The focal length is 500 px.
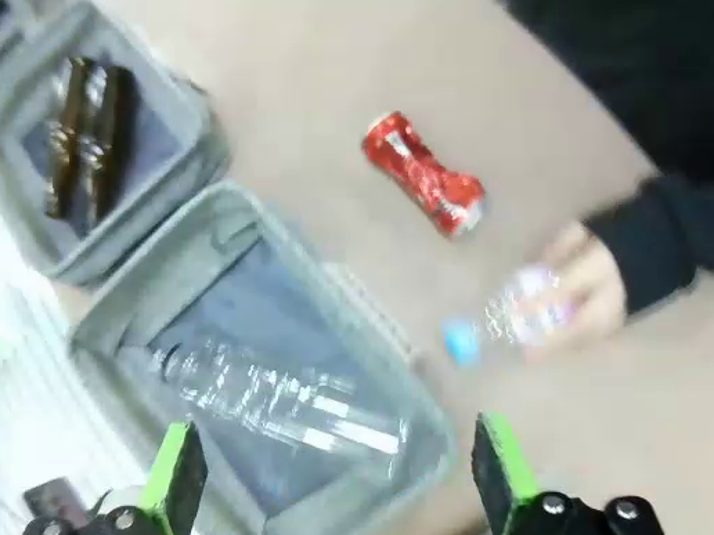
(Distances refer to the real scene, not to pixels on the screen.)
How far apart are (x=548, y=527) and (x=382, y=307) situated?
1.220 feet

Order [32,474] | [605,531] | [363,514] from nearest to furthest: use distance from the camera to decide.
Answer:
1. [605,531]
2. [363,514]
3. [32,474]

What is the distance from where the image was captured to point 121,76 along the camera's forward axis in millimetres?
480

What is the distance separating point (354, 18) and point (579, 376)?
441 mm

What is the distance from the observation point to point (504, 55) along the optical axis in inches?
19.59

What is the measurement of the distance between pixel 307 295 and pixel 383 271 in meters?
0.073

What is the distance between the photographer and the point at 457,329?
422 mm

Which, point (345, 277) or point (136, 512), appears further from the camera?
point (345, 277)

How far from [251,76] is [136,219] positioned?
203 millimetres

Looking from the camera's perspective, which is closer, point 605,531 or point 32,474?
point 605,531

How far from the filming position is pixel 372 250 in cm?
46.8

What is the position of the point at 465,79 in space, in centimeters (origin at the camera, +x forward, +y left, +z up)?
(49.5, -11.5, 19.7)

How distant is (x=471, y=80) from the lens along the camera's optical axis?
0.495 meters

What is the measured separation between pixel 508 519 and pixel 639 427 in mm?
407

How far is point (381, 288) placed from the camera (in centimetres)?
46.1

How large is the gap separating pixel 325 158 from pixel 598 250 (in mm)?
272

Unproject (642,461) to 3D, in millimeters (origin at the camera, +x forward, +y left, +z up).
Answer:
(407, -280, -182)

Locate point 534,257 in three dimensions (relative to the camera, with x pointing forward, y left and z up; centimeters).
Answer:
(45.5, -16.8, 1.0)

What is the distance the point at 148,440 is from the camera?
0.385 m

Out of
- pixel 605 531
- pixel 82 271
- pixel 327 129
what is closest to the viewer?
pixel 605 531

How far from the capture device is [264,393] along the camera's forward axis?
444mm

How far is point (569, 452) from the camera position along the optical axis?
417 millimetres

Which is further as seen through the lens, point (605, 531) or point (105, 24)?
point (105, 24)
